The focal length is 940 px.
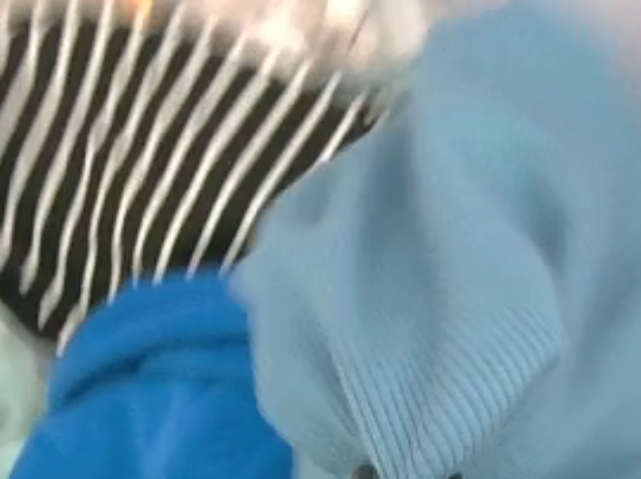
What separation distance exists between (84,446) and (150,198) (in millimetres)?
82

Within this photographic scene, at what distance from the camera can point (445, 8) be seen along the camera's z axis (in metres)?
0.46

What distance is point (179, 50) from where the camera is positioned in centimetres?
29.0

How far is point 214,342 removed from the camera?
0.27 m

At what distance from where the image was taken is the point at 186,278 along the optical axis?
279 mm

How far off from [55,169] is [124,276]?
3.6 cm

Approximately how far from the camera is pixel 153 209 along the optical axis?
28.7cm

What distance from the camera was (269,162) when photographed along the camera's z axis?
285 mm

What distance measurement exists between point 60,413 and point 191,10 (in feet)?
0.60

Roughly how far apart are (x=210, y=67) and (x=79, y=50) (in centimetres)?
3.8

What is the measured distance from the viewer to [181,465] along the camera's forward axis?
0.875ft

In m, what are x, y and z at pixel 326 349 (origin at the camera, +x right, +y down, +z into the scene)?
(0.001, 0.017, 0.140)

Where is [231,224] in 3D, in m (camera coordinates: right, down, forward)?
(-0.025, -0.004, 0.284)

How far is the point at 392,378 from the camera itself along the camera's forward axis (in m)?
0.13

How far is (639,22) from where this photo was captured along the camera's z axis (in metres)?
0.31

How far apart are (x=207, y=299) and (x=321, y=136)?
6.0 cm

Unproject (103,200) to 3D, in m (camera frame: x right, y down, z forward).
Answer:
(-0.063, -0.011, 0.291)
